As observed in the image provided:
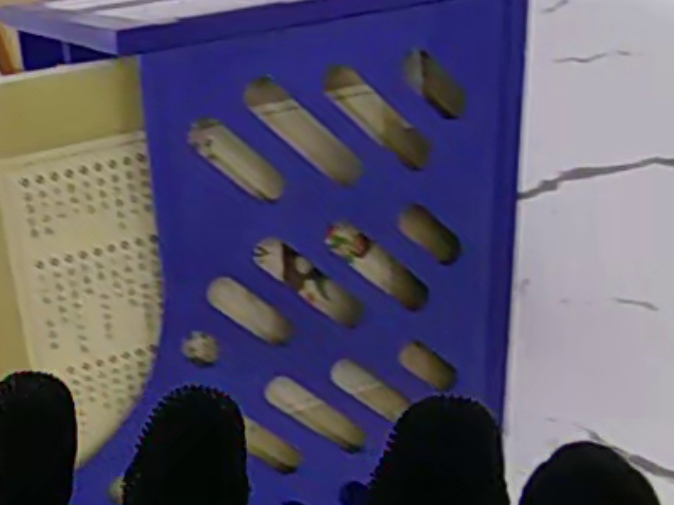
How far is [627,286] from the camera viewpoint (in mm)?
286

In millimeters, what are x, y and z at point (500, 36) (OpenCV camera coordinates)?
(45, -62, 298)

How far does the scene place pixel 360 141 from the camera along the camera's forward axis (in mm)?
287

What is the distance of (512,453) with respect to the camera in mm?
347

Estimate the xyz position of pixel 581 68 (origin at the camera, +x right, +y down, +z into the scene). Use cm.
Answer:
(6.5, -5.0, 28.6)

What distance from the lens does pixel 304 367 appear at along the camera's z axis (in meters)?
0.30

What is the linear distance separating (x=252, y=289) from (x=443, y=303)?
6.9cm

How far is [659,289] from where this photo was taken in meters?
0.28

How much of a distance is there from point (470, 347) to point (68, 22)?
0.17 m

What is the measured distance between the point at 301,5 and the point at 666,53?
0.304ft

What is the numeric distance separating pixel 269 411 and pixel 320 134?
8.8cm

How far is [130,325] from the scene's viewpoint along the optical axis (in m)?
0.27

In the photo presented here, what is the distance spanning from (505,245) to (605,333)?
0.04m

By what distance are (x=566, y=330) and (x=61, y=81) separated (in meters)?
0.17

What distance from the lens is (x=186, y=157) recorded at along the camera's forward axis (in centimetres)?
26.1

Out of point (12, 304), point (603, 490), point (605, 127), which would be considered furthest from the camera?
point (605, 127)

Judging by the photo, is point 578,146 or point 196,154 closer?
point 196,154

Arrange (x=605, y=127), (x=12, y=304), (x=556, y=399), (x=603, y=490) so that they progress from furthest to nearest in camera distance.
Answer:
(x=556, y=399) > (x=605, y=127) > (x=12, y=304) > (x=603, y=490)

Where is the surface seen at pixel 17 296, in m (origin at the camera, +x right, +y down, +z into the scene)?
(-0.090, 0.012, 0.251)

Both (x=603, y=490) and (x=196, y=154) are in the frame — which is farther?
(x=196, y=154)

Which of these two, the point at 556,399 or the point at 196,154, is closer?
the point at 196,154

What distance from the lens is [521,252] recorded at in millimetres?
323

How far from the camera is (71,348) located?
263 mm
